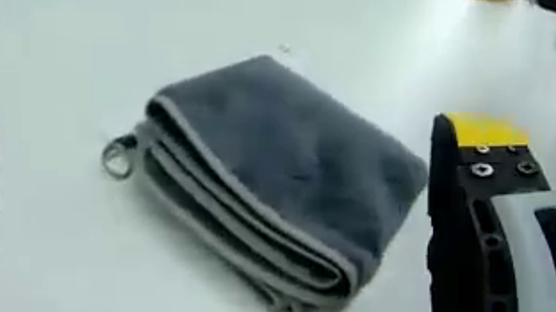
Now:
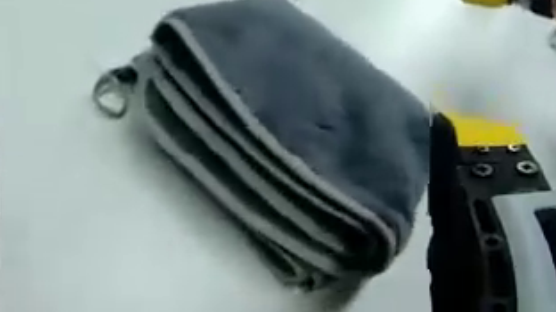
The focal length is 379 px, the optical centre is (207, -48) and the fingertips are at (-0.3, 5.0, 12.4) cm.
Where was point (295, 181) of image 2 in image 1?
[269, 228]
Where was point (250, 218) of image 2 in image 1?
[236, 259]
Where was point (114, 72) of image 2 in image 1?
[119, 139]
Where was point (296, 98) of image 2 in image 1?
[273, 154]
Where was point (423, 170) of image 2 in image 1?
[394, 207]
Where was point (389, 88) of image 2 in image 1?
[364, 132]
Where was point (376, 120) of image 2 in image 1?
[350, 165]
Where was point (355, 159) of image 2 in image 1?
[328, 203]
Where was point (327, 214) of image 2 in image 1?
[299, 255]
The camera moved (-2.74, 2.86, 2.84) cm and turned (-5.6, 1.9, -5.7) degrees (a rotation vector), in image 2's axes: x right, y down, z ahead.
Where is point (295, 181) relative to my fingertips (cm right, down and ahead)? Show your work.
In image 1: (269, 228)
Lens distortion: too large to triangulate
Depth by eye ≈ 15.0 cm
Right of the camera ≈ 4.1 cm
Down from the camera ≈ 10.7 cm
From the fingertips = (right, down, depth) − fingertips = (4.1, 10.7, 15.0) − (-0.3, 5.0, 12.4) = (4.4, 5.7, 2.6) cm
Between the fingers? no
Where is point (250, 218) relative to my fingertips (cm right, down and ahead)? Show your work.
In image 1: (236, 259)
Lens distortion: too large to triangulate
Depth by eye ≈ 14.8 cm
Right of the camera ≈ 2.0 cm
Down from the camera ≈ 12.7 cm
From the fingertips = (right, down, depth) − fingertips = (2.0, 12.7, 14.8) − (-0.3, 5.0, 12.4) = (2.3, 7.7, 2.4) cm
Between the fingers? no
